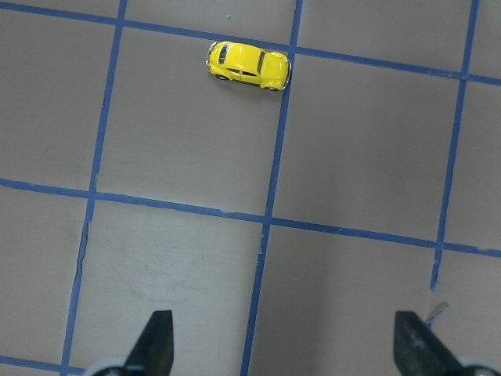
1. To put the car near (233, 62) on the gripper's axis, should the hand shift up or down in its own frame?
Up.
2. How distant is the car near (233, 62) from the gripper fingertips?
37.5 centimetres.
